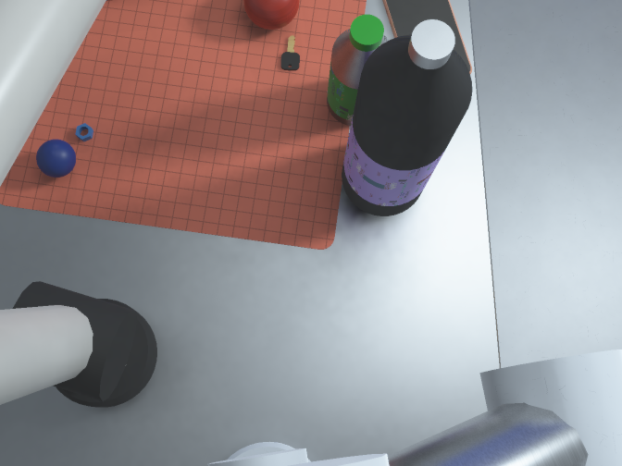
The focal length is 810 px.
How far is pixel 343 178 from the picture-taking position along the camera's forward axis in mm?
841

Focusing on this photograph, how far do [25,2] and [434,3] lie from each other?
0.59m

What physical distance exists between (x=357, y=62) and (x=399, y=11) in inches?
7.21

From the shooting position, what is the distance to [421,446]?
412 millimetres

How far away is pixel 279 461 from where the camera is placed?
2.145ft

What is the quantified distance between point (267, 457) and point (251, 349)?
18.1 centimetres

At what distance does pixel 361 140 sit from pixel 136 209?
280 mm

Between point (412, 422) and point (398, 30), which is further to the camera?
point (398, 30)

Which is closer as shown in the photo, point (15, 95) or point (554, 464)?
point (15, 95)

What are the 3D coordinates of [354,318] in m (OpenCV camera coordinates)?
(0.045, 0.087, 0.828)

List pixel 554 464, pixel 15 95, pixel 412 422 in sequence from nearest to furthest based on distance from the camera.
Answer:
pixel 15 95 < pixel 554 464 < pixel 412 422

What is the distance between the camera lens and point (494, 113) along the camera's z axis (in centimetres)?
180.5

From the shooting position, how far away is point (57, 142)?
826 millimetres

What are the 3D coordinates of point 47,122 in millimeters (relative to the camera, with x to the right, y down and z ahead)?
(-282, -119, 868)

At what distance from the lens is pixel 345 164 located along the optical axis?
80.3 centimetres

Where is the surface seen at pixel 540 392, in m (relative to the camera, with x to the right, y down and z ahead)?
(0.126, 0.088, 0.451)

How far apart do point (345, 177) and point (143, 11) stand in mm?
301

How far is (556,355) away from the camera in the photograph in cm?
168.3

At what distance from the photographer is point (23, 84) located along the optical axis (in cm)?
39.8

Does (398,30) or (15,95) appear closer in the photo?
(15,95)

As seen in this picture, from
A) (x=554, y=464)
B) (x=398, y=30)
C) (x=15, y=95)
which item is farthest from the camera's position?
(x=398, y=30)

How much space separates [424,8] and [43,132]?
0.44m

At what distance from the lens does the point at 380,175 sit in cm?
72.6
